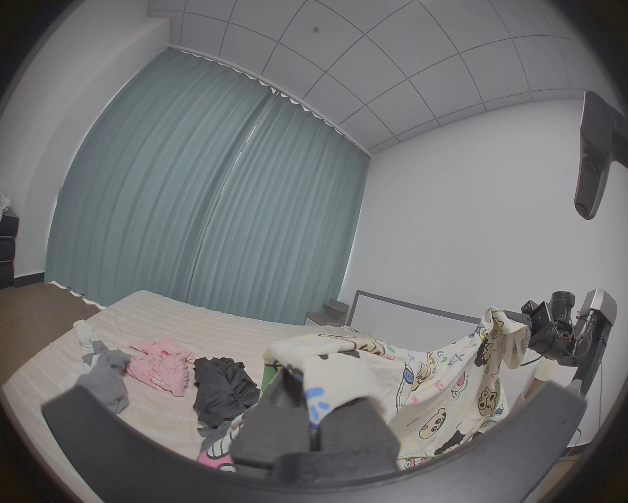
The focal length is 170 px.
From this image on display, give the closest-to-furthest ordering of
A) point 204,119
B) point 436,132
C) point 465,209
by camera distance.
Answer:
point 465,209, point 204,119, point 436,132

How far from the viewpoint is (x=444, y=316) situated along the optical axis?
3.229ft

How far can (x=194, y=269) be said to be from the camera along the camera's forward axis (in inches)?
50.56

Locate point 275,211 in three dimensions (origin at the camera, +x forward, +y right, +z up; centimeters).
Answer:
(169.7, -38.8, 41.4)

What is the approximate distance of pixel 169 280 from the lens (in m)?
1.177

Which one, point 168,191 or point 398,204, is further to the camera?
point 398,204

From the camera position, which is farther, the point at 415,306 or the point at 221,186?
the point at 221,186

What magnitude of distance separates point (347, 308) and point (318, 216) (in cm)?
111.1

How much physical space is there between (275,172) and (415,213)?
151.0cm

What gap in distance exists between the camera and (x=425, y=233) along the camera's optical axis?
1381mm

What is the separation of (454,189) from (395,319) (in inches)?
51.81

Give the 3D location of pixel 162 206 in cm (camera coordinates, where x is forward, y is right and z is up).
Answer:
(113.9, -131.8, 39.5)

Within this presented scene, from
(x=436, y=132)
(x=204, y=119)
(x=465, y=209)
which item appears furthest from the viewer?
(x=436, y=132)

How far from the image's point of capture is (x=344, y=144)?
2.161m

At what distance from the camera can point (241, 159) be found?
1.457 meters

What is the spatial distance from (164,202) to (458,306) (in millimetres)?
2501

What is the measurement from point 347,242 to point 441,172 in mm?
1375

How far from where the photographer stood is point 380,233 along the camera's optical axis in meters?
1.856

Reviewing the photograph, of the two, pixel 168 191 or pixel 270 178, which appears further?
pixel 270 178

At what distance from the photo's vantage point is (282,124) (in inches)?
65.42

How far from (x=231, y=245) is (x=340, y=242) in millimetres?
1299

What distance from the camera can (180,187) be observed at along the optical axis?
1.207 metres

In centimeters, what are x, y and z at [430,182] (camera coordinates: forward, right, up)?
(145.9, 120.8, 71.0)
